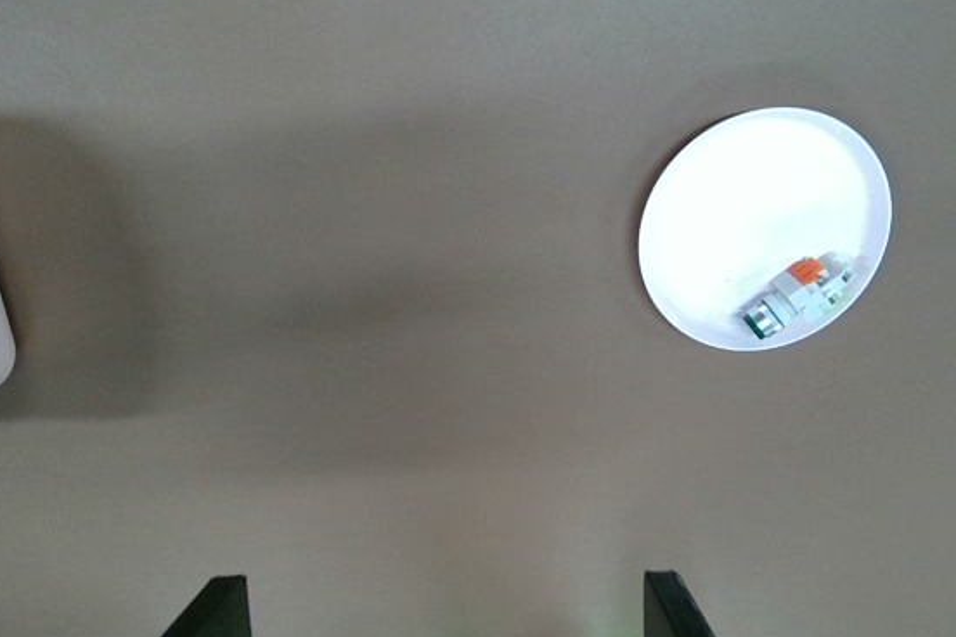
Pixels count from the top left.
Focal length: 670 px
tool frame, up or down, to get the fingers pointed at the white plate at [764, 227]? up
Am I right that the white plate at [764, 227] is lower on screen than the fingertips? no
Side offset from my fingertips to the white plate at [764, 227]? 22.1 centimeters right
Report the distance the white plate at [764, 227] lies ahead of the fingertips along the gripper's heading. approx. 35.4 centimeters
